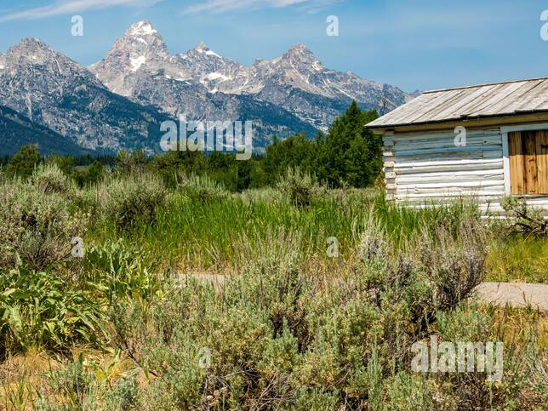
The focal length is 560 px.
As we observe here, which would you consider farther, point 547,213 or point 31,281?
point 547,213

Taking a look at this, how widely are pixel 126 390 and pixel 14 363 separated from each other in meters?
1.64

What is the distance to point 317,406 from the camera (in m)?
2.77

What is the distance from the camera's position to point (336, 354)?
3.11 metres

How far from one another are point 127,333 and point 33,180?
21.2 ft

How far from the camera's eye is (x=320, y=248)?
6.84 m

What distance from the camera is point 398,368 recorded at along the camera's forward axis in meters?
3.31

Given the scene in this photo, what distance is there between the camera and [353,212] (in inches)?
319

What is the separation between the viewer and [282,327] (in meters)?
3.66

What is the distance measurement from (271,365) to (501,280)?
20.0ft

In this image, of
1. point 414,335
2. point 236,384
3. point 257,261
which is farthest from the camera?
point 257,261

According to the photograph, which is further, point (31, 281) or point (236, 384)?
point (31, 281)

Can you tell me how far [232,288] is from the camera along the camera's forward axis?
3.83 metres

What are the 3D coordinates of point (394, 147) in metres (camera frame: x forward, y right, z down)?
(18.57, 3.78, -1.88)

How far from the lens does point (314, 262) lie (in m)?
5.04

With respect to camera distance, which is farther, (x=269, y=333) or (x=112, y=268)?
(x=112, y=268)

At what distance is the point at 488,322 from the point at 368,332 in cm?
75

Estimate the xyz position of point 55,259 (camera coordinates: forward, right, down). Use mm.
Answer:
(5183, -2085, 514)

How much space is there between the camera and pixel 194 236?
24.8 feet

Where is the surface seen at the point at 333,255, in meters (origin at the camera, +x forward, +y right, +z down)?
(6.11, 0.61, 0.52)

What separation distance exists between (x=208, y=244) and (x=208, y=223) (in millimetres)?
703

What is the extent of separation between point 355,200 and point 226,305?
25.2 ft

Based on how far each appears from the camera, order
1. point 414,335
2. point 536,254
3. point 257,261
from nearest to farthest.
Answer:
point 414,335, point 257,261, point 536,254
